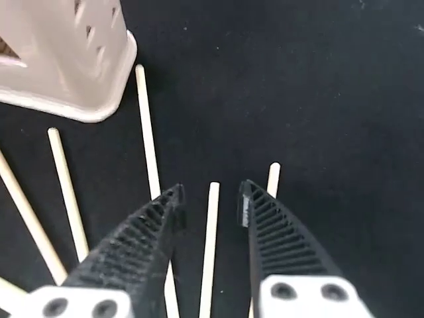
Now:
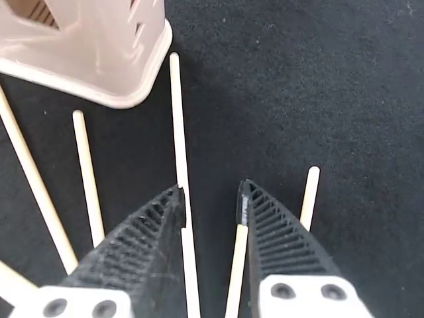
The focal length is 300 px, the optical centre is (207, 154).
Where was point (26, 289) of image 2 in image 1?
[17, 295]
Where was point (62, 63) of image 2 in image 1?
[31, 86]
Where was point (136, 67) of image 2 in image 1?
[102, 82]
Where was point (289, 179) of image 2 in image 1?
[254, 175]
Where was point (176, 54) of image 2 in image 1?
[141, 66]
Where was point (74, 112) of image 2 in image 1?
[49, 129]
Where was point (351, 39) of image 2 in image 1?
[308, 36]
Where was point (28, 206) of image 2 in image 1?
[13, 220]
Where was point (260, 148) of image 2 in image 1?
[226, 148]
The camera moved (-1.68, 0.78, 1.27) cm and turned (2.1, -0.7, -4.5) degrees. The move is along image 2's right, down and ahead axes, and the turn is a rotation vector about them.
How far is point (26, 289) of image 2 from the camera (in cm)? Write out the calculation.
Match in image 1: (17, 295)
Lens distortion: small
Corrected for the turn = (17, 295) rotated by (-2.1, 0.7, 4.5) degrees = (8, 292)
Disparity in x = 8 - 26 = -18 px
Pixels from centre = 8 - 207 = -199 px
Depth = (focal length * move right - pixels from centre * move ahead) / disparity = (300 * (-1.68) - (-199) * 1.27) / (-18) = (-504 - (-252.73)) / (-18) = -251.27 / (-18) = 14.0 cm
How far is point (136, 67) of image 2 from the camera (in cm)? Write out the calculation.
Match in image 1: (102, 82)
Lens distortion: small
Corrected for the turn = (102, 82) rotated by (-2.1, 0.7, 4.5) degrees = (112, 86)
Disparity in x = 112 - 136 = -24 px
Pixels from centre = 112 - 207 = -95 px
Depth = (focal length * move right - pixels from centre * move ahead) / disparity = (300 * (-1.68) - (-95) * 1.27) / (-24) = (-504 - (-120.65)) / (-24) = -383.35 / (-24) = 16.0 cm
